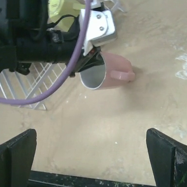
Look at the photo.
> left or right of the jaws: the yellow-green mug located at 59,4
Left.
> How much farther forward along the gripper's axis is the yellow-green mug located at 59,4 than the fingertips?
Roughly 39.3 cm.
